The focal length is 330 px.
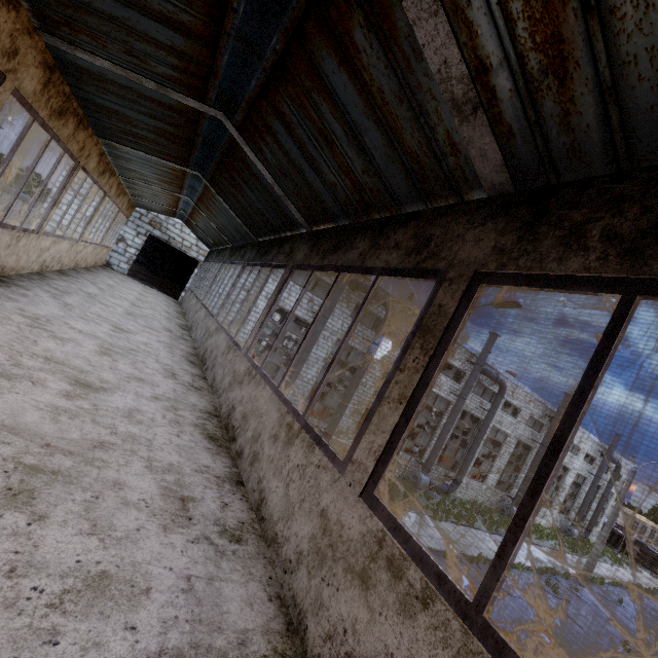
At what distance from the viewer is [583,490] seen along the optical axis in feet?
128

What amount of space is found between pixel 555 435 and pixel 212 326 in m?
7.07

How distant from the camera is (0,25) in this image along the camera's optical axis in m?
2.82

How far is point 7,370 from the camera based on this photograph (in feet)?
9.43

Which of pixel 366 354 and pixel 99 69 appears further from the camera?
pixel 366 354

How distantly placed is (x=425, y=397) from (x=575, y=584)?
30.3m

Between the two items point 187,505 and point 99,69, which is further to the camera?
point 99,69

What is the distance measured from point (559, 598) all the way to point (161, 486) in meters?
24.7

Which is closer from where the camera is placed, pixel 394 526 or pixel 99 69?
pixel 394 526

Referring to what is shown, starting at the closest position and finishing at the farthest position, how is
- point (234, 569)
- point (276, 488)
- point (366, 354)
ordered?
point (234, 569) → point (276, 488) → point (366, 354)

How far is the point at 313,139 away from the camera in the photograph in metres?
3.18

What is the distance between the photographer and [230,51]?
2.95 metres

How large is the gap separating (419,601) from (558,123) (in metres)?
2.32

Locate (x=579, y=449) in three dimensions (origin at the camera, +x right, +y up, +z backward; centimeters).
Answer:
(2796, -1349, -3675)

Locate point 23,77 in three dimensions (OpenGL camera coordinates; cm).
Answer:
(-318, 262, -342)

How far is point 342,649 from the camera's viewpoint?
1.60 m

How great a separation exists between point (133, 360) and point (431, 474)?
26789 mm

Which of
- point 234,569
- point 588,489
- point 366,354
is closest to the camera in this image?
point 234,569

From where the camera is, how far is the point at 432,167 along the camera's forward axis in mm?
2393

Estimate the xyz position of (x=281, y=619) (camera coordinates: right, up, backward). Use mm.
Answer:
(-274, -1662, -1883)

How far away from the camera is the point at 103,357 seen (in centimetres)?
429

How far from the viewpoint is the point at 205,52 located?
9.98 ft

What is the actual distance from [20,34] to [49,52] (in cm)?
66
